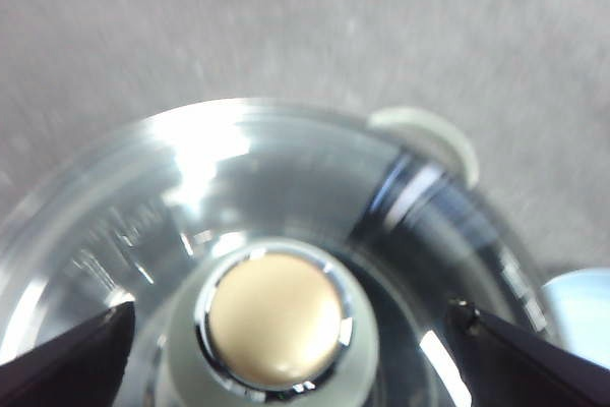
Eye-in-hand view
**For alignment with the lid at [157, 219], what lateral step should the arm take?
(A) right: 7cm
(B) left: 7cm**
B

**Measured only along the gripper's pointing direction, how far away from the fingertips is the lid at [157, 219]?
(A) 20cm
(B) 43cm
(C) 89cm
(D) 10cm**
D

